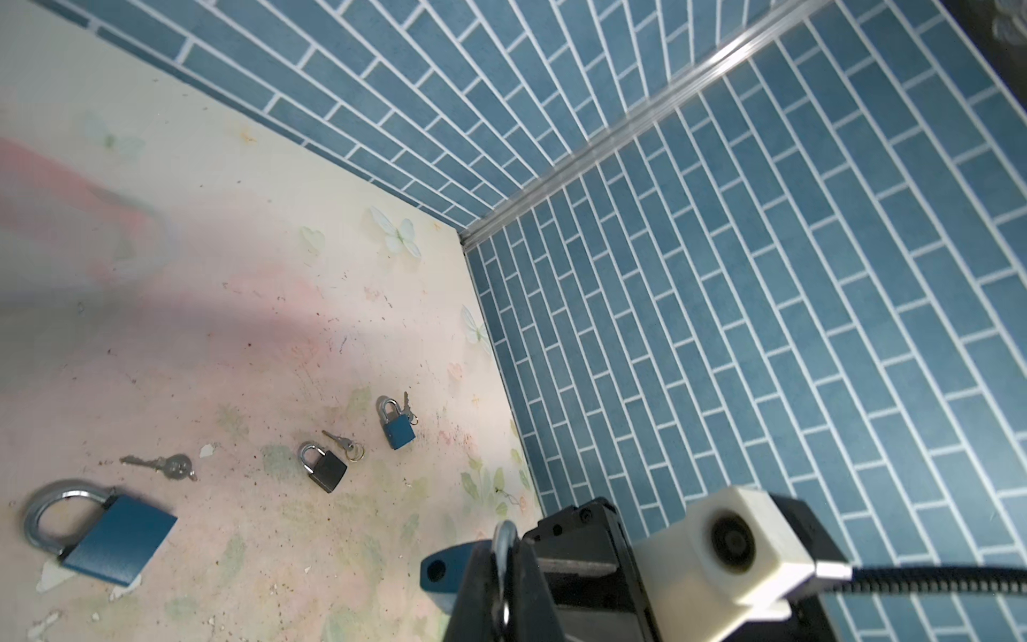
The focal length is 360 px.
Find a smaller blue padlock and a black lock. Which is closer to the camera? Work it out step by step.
Smaller blue padlock: pixel (401, 422), depth ≈ 49.1 cm
Black lock: pixel (326, 473), depth ≈ 38.4 cm
Depths: 38.4 < 49.1
Closer to the camera: black lock
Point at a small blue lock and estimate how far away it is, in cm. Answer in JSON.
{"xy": [119, 544], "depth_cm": 24.2}
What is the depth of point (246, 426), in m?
0.346
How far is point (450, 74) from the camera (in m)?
0.516
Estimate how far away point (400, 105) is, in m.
0.536
